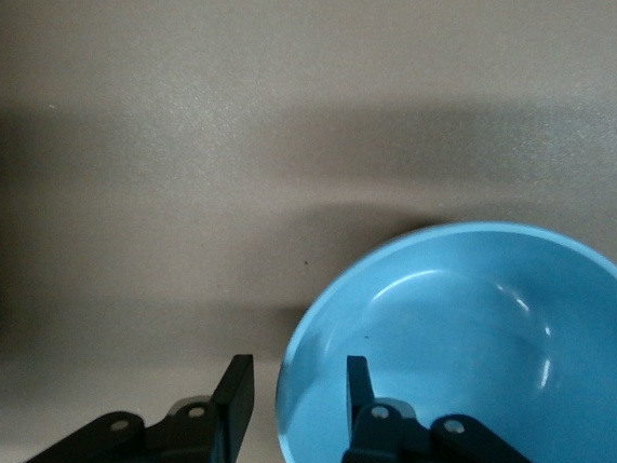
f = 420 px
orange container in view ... NO.
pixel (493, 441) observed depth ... 10 centimeters.
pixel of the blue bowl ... (484, 341)
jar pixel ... Not in this picture.
